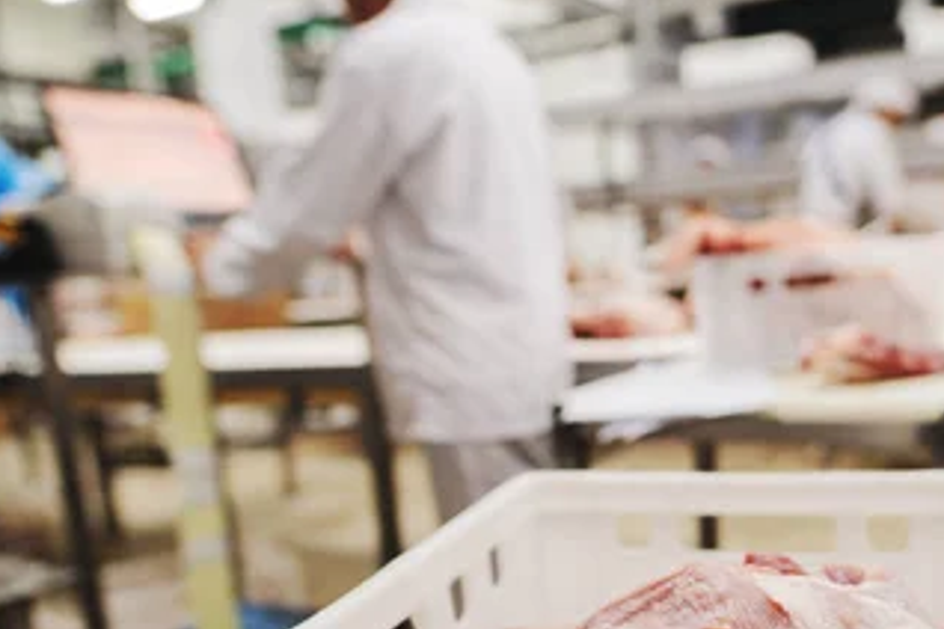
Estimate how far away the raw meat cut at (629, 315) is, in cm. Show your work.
Edge pixels: (569, 318), (685, 312)
Real span ≈ 37.1 cm
Span in pixels = √((685 − 569)² + (318 − 312)²) = 116 px
Focal length ≈ 980 px
Distance from the camera = focal length × real span / span in pixels = 980 × 37.1 / 116 = 313.4 cm
